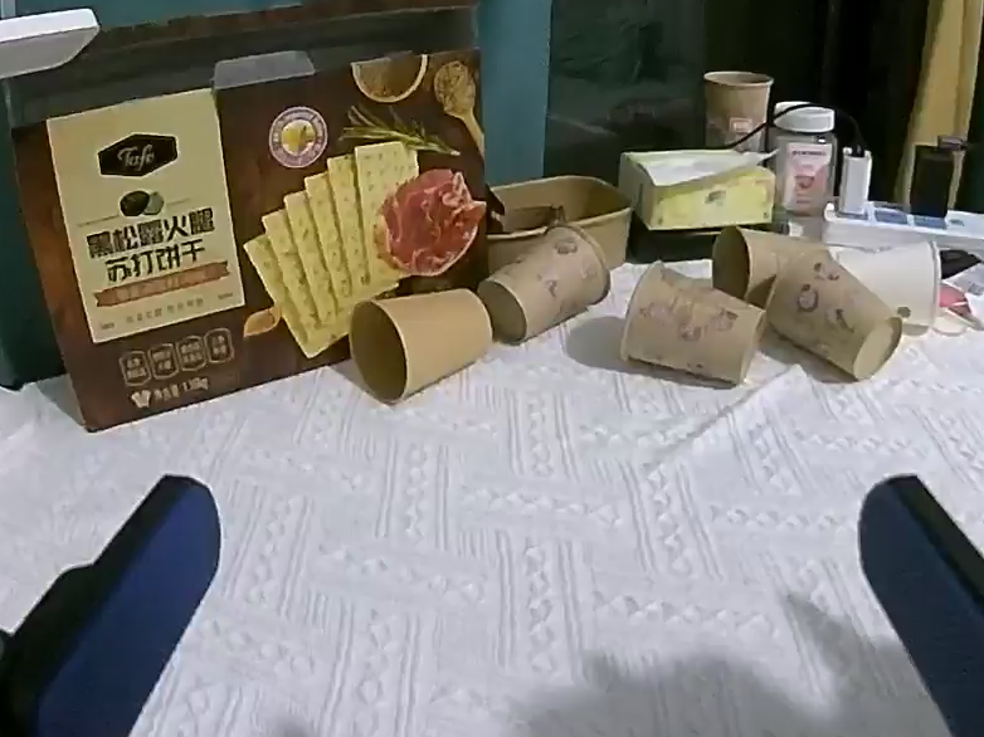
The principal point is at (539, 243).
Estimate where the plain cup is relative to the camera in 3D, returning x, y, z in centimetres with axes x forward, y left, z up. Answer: (49.4, 7.4, -5.4)
